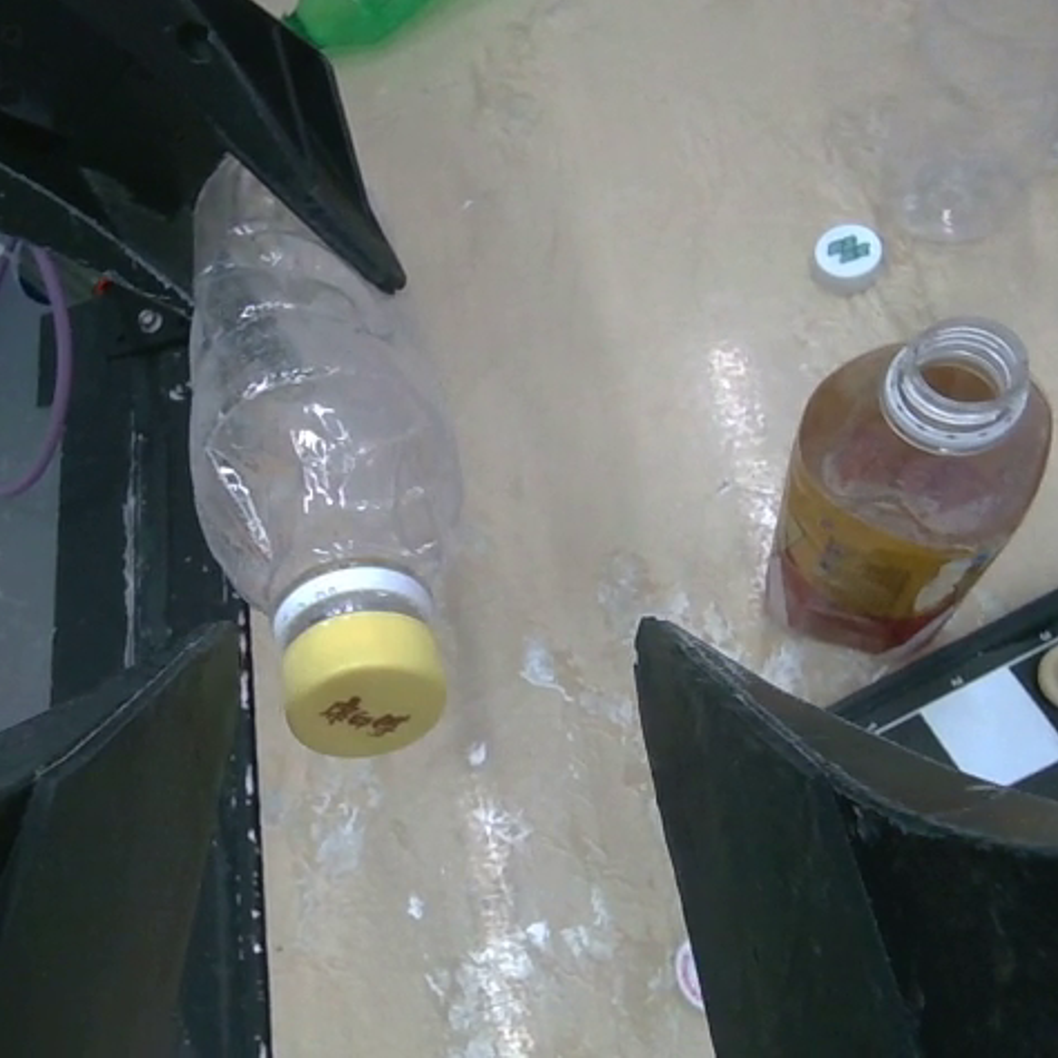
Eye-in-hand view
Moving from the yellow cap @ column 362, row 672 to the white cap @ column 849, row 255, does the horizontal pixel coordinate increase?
Yes.
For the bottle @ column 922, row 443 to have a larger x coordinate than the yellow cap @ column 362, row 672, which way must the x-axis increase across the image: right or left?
Right.
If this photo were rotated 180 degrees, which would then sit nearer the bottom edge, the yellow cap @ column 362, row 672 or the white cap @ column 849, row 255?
The white cap.
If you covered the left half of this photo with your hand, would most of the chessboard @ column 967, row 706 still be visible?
Yes.
